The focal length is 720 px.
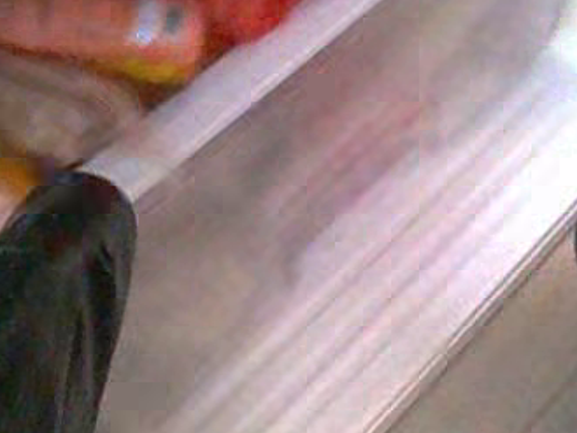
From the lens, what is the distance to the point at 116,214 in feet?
0.31

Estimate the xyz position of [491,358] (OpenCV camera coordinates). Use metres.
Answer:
(0.190, 0.133, 0.665)

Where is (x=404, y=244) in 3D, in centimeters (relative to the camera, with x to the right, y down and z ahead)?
(10.3, 2.5, 63.3)

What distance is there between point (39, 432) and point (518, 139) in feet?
2.15

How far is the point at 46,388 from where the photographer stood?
71 mm

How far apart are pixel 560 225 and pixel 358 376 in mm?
230

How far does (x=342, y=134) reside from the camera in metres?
0.58

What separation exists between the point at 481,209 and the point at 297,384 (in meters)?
0.23

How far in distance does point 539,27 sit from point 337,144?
10.15 inches

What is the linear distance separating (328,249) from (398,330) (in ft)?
0.32

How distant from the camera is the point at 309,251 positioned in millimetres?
641

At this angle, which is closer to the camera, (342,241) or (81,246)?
(81,246)

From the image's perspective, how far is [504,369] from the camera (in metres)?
0.66

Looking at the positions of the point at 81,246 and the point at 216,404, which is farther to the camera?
the point at 216,404

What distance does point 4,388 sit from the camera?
6.3 cm

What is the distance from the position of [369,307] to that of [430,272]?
62 millimetres

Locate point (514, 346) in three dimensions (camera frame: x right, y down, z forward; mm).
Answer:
(212, 122, 667)

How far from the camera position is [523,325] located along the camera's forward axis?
0.68 meters

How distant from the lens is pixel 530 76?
0.71 m

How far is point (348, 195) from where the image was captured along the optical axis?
2.134ft
